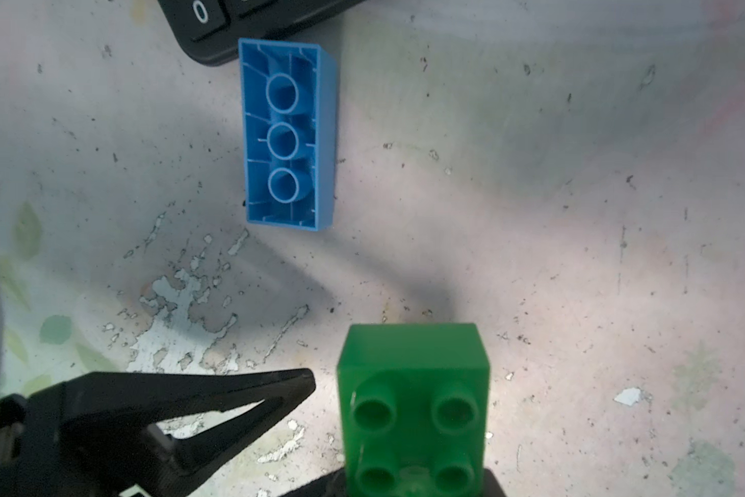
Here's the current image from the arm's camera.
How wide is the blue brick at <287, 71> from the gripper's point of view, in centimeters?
3.7
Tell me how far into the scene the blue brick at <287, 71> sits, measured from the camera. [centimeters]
13.8
